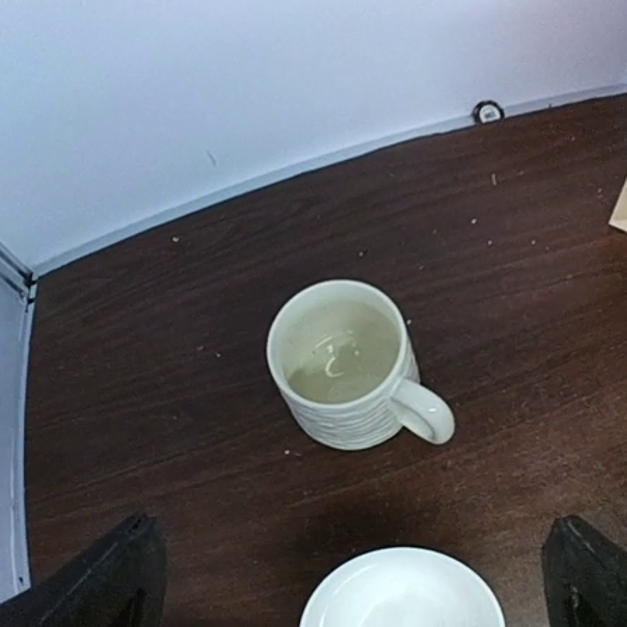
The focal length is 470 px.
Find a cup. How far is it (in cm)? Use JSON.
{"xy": [340, 349], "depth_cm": 35.8}
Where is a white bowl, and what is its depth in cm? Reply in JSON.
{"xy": [396, 585], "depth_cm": 26.1}
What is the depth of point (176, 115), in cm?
43.8
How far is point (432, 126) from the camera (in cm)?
52.6
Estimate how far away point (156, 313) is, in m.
0.439
